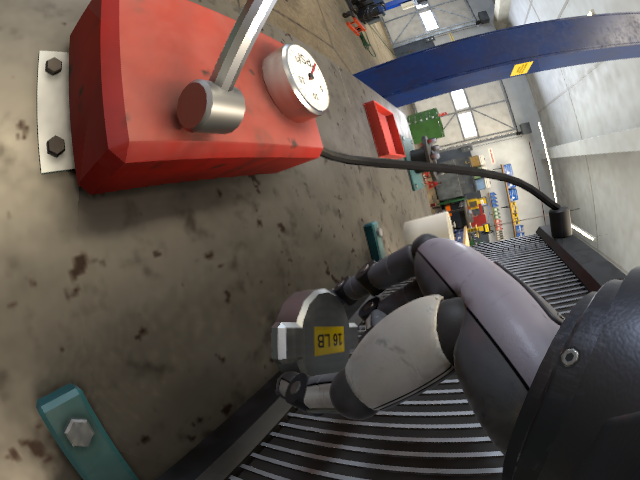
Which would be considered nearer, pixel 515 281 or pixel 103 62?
pixel 515 281

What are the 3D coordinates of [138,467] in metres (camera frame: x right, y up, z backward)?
(-0.120, -0.150, -0.139)

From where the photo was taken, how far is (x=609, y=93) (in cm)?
284.2

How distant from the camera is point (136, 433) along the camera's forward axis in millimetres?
148

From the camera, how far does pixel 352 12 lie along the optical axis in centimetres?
412.8

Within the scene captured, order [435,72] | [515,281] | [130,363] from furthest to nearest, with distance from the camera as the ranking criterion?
[435,72] > [130,363] > [515,281]

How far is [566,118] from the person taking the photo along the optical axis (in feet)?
16.56

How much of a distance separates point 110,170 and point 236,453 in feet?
0.58

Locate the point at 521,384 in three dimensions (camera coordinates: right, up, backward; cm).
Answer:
(4.0, -2.8, -4.7)

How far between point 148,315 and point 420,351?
18.0cm

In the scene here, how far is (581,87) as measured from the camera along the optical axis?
374.7cm

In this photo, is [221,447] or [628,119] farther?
[628,119]

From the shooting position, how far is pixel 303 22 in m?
2.76

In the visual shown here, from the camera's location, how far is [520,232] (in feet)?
26.11

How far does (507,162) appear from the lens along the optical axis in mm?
7973

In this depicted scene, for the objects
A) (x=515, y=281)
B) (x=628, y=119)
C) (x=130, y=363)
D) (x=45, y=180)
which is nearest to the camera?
(x=515, y=281)

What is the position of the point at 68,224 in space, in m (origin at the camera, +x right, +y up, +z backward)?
(-0.151, 0.009, -0.142)

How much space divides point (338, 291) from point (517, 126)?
1009.3cm

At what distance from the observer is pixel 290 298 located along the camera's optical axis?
15.0 cm

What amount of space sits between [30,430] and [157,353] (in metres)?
0.10

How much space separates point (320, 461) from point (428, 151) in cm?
100.4

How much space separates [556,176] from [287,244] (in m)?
9.86

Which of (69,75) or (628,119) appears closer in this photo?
(69,75)
